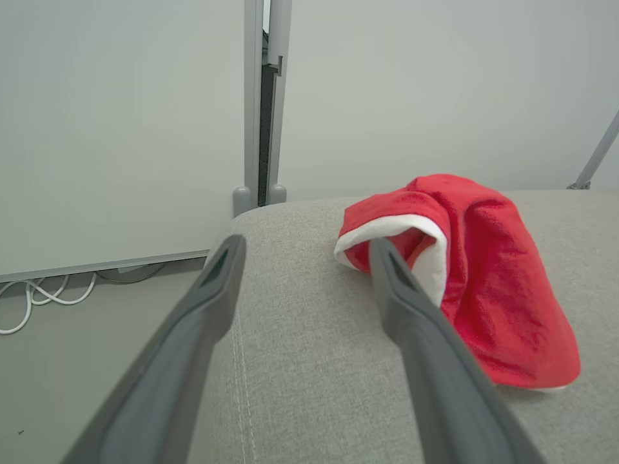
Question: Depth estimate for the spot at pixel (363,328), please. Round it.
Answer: 0.25 m

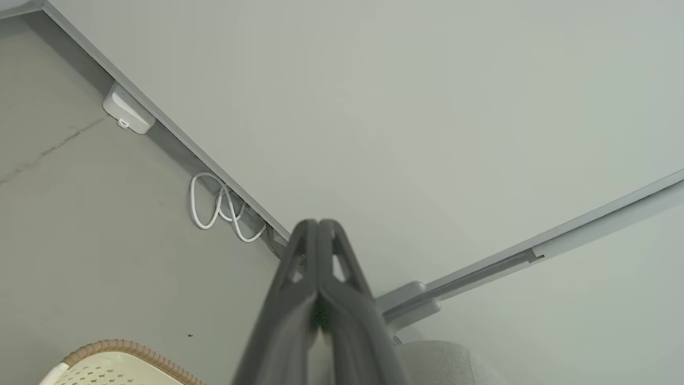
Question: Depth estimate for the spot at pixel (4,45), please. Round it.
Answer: 0.61 m

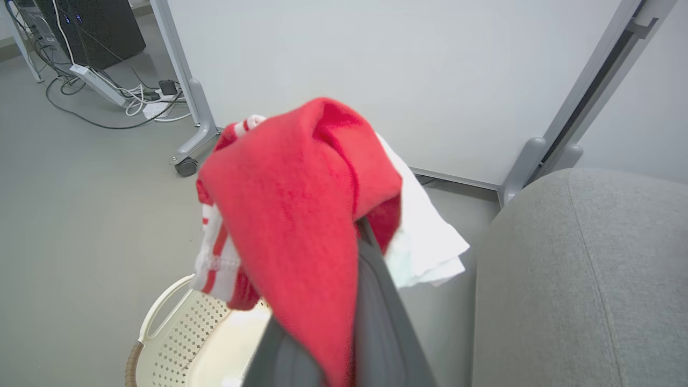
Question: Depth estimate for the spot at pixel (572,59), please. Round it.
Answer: 0.47 m

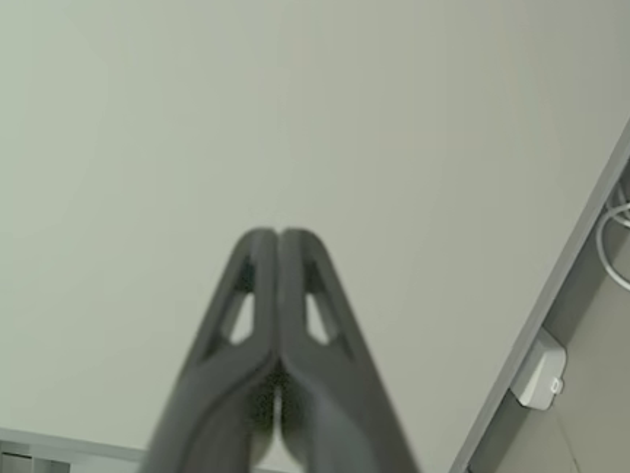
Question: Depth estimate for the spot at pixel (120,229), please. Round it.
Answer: 0.80 m

